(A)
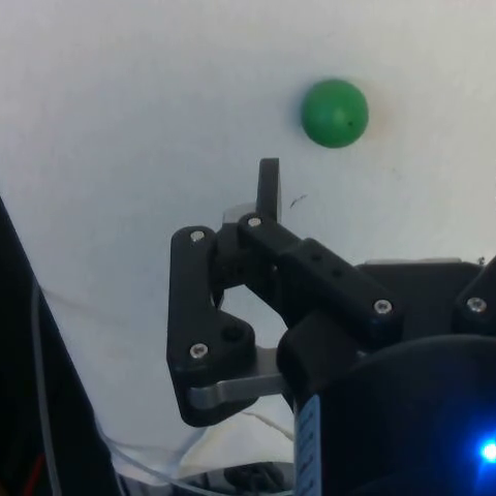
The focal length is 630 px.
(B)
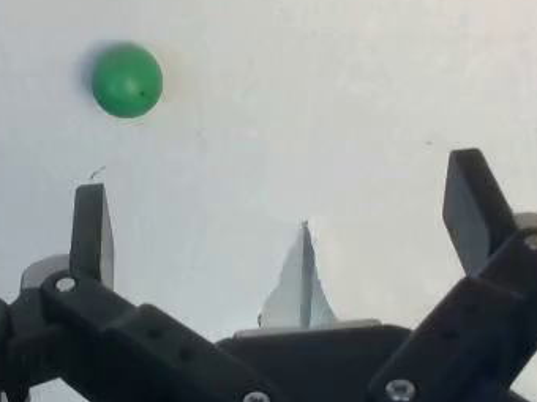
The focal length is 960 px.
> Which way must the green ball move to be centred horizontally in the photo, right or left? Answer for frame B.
right
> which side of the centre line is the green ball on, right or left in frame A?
right
